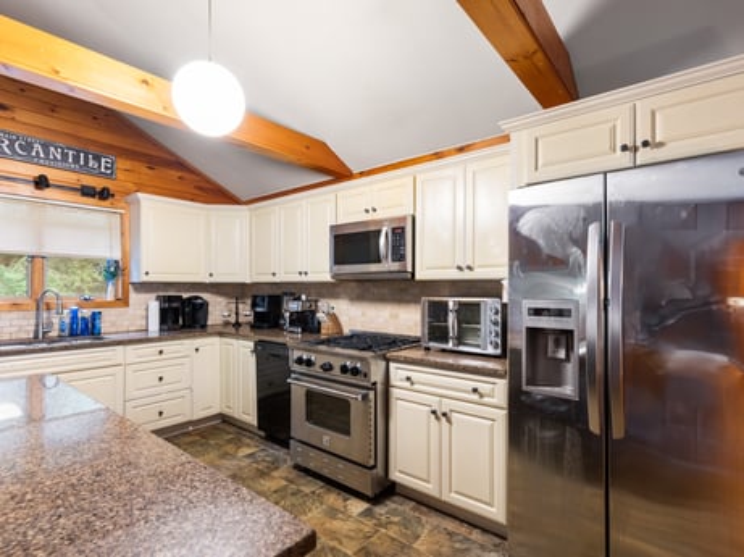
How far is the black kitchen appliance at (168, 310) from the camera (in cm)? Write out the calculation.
Endpoints: (169, 294), (169, 330)
Actual size ≈ 35.1 cm
Apparent size = 330 − 294 = 36 px
Focal length ≈ 390 px
Distance = focal length × actual size / apparent size = 390 × 35.1 / 36 = 380.2 cm
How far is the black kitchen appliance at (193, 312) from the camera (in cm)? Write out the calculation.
Endpoints: (195, 295), (195, 328)
Actual size ≈ 34.1 cm
Apparent size = 328 − 295 = 33 px
Distance = focal length × actual size / apparent size = 390 × 34.1 / 33 = 403.0 cm
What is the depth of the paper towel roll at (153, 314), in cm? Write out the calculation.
Endpoints: (153, 299), (153, 333)
Actual size ≈ 32.7 cm
Apparent size = 333 − 299 = 34 px
Distance = focal length × actual size / apparent size = 390 × 32.7 / 34 = 375.1 cm
